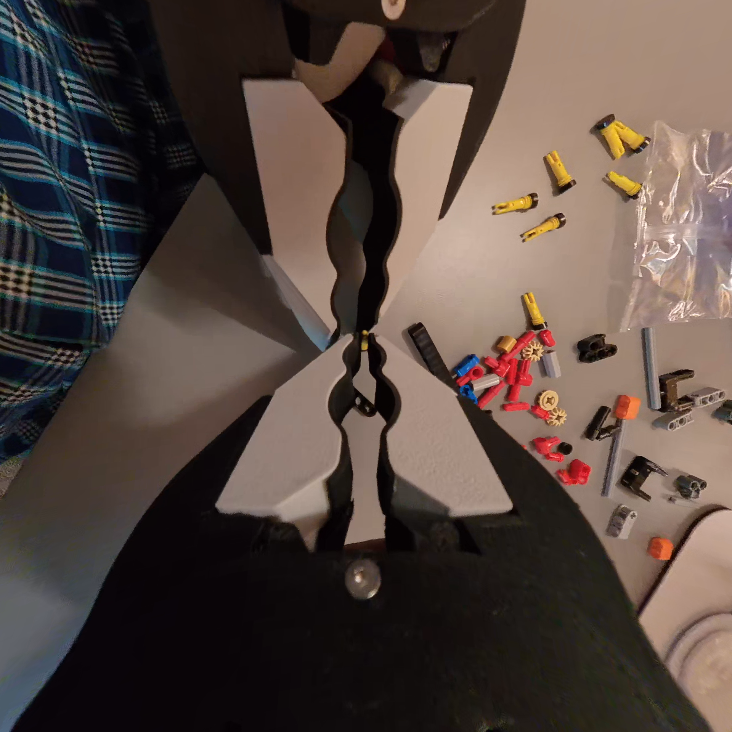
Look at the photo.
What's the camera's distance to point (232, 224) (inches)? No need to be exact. Somewhere near 6 inches.
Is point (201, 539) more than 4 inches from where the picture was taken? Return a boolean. False
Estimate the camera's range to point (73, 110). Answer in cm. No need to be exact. Somewhere near 11 centimeters.
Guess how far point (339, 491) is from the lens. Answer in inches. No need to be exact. 3 inches or so.
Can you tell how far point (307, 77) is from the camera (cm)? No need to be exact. The depth is 9 centimeters.
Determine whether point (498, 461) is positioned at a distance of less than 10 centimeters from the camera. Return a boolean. True
